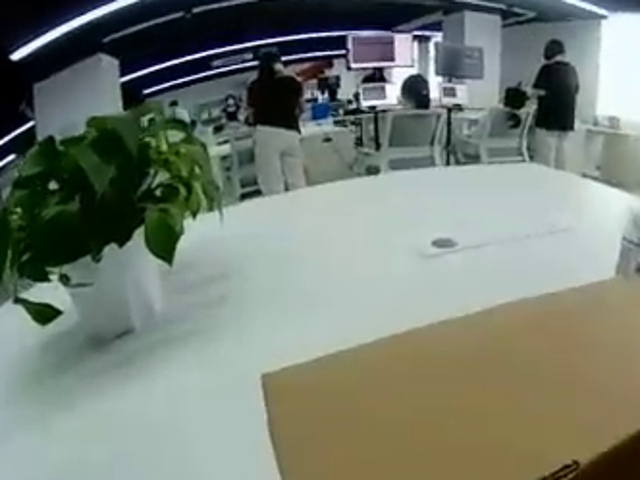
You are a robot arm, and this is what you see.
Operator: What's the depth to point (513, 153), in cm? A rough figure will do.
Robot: 300 centimeters.
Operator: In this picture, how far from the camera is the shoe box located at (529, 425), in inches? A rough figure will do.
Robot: 4 inches.
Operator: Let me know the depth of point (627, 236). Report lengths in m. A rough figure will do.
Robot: 0.36 meters.
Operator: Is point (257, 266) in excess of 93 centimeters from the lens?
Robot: No.
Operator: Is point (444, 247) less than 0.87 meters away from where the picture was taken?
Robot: Yes.
